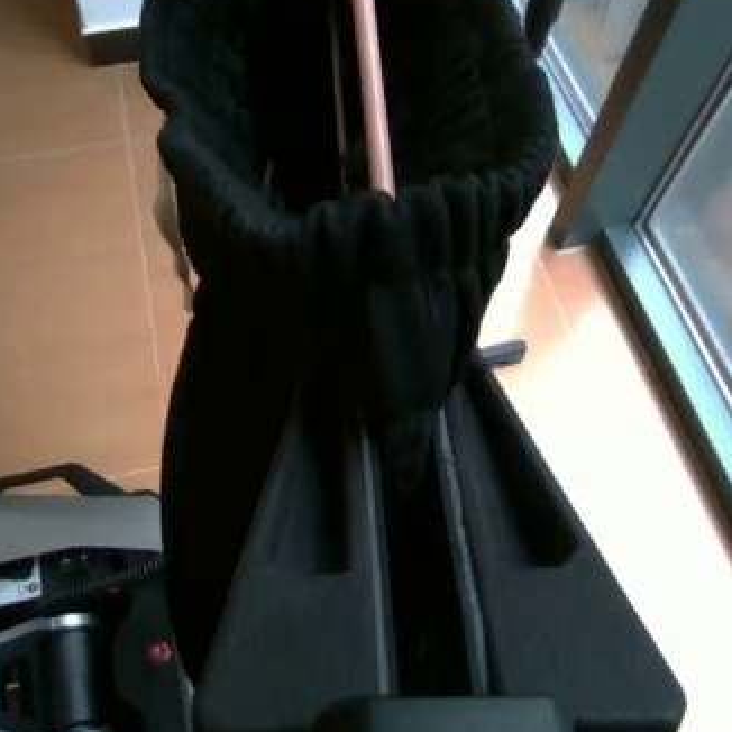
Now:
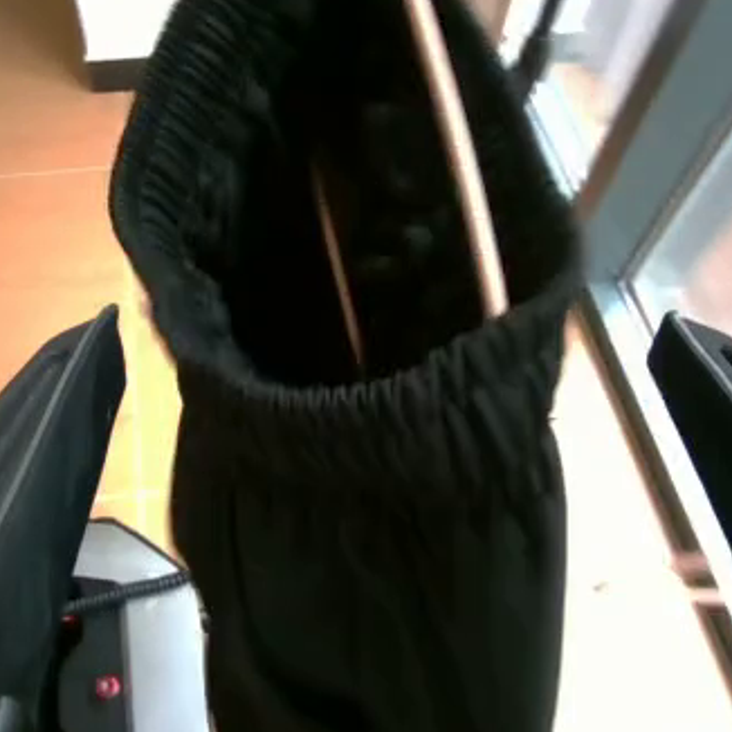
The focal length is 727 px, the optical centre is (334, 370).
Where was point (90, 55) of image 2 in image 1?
[87, 28]
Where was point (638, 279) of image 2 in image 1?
[655, 221]
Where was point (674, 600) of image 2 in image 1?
[703, 537]
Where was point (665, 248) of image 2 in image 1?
[680, 187]
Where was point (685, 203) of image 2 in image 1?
[697, 139]
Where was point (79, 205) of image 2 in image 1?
[93, 182]
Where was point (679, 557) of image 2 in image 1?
[705, 495]
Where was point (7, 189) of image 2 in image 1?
[13, 172]
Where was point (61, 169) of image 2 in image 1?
[65, 148]
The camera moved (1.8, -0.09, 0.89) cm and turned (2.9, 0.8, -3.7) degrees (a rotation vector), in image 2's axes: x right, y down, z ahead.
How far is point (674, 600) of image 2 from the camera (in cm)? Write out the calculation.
Match in image 1: (703, 537)
Lens distortion: small
Without the rotation = (703, 537) rotated by (-2.9, -0.8, 3.7) degrees = (683, 598)
Shift in x = 683 - 674 = 9 px, too small to triangulate
Depth by eye ≈ 127.2 cm
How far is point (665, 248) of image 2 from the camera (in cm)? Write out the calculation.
Match in image 1: (680, 187)
Lens distortion: small
Without the rotation = (680, 187) rotated by (-2.9, -0.8, 3.7) degrees = (674, 249)
Shift in x = 674 - 665 = 9 px, too small to triangulate
Depth by eye ≈ 149.2 cm
